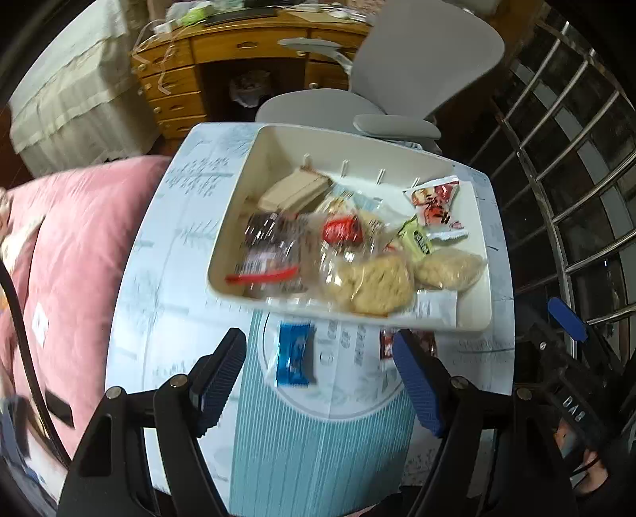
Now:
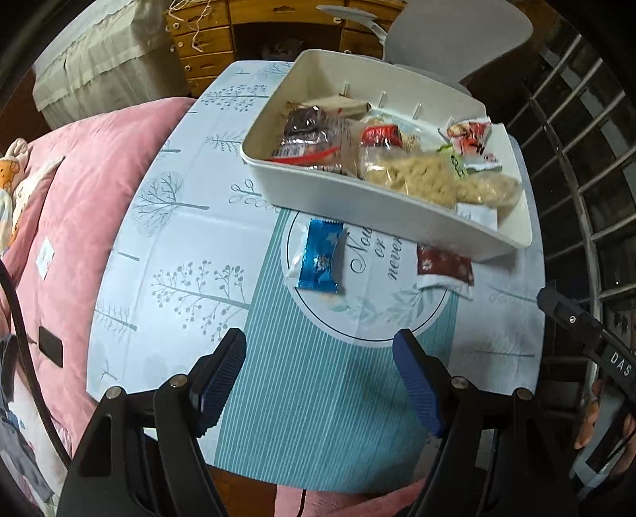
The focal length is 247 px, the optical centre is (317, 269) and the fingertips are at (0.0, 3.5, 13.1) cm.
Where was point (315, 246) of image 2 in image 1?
[286, 350]
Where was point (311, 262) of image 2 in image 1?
[284, 363]
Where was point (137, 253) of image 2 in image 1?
[133, 349]
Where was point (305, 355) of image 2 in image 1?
[289, 433]
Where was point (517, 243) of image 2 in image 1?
[475, 329]
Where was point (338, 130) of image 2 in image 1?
[297, 237]
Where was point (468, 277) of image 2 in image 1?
[430, 351]
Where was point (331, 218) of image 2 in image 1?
[299, 317]
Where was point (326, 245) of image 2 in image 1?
[296, 350]
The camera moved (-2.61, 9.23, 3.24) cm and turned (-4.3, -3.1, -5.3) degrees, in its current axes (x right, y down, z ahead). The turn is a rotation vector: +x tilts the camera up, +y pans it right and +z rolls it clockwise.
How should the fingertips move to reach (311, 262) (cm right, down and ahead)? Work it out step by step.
Match in image 1: (284, 363)
Lens distortion: too large to triangulate
Estimated depth ≈ 23.9 cm
Right of the camera = (x - centre x) × depth / focal length = (311 - 317) × 23.9 / 247 = -0.6 cm
Down from the camera = (y - centre y) × depth / focal length = (262 - 269) × 23.9 / 247 = -0.7 cm
Offset = (right, down, depth) - fingertips = (-0.6, -0.7, 23.9) - (0.0, 3.5, 13.1) = (-0.6, -4.2, 10.8) cm
Between the fingers? no
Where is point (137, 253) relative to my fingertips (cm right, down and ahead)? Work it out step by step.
Match in image 1: (133, 349)
Lens distortion: too large to triangulate
Estimated depth ≈ 25.3 cm
Right of the camera ≈ -23.0 cm
Down from the camera ≈ -2.1 cm
Offset = (right, down, depth) - fingertips = (-23.0, -2.1, 25.3) - (0.0, 3.5, 13.1) = (-23.0, -5.6, 12.2) cm
Between the fingers? no
